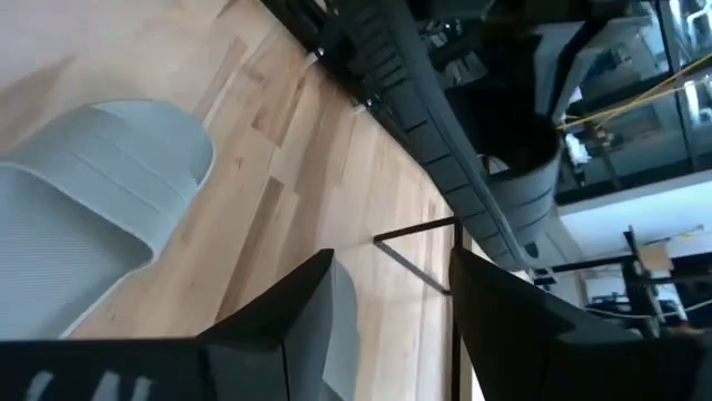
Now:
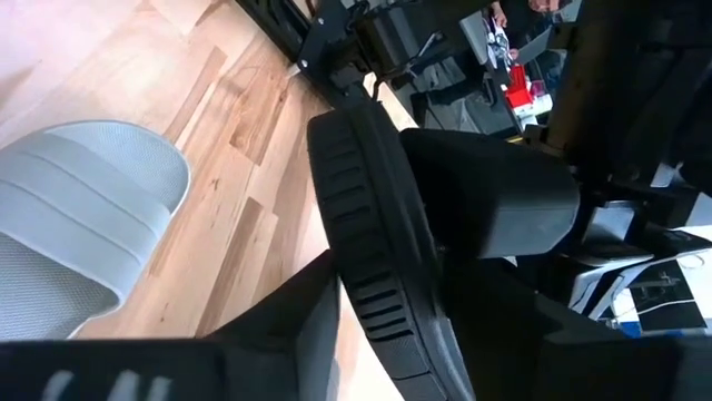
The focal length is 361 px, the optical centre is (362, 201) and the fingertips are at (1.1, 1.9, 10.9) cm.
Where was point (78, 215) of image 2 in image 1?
[118, 178]
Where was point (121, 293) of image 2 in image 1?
[155, 249]
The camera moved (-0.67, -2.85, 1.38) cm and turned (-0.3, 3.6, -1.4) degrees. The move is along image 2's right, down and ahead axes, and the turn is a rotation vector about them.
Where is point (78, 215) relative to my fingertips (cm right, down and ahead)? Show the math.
Same point in image 1: (118, 178)
Lens distortion: small
Without the rotation = (118, 178) rotated by (0.3, -3.6, 1.4) degrees = (84, 168)
Shift in y = 168 - 215 = -47 px
Pixels from centre = 168 - 201 = -33 px
Depth = (focal length * move down - pixels from centre * move ahead) / shift = (361 * (-2.85) - (-33) * 1.38) / (-47) = (-1028.85 - (-45.54)) / (-47) = -983.31 / (-47) = 20.9 cm
Right of the camera ≈ -16.7 cm
Down from the camera ≈ 0.8 cm
From the fingertips = (right, down, depth) - fingertips = (-16.7, 0.8, 20.9) - (1.1, 1.9, 10.9) = (-17.8, -1.1, 10.0) cm
If I closed now, would that point be between the fingertips? no
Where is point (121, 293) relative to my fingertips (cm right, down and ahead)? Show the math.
Same point in image 1: (155, 249)
Lens distortion: small
Without the rotation = (155, 249) rotated by (0.3, -3.6, 1.4) degrees = (123, 243)
Shift in y = 243 - 293 = -50 px
Pixels from centre = 243 - 201 = 42 px
Depth = (focal length * move down - pixels from centre * move ahead) / shift = (361 * (-2.85) - 42 * 1.38) / (-50) = (-1028.85 - 57.96) / (-50) = -1086.81 / (-50) = 21.7 cm
Right of the camera ≈ -14.6 cm
Down from the camera ≈ 5.6 cm
From the fingertips = (right, down, depth) - fingertips = (-14.6, 5.6, 21.7) - (1.1, 1.9, 10.9) = (-15.7, 3.7, 10.8) cm
If I closed now, would that point be between the fingertips? no
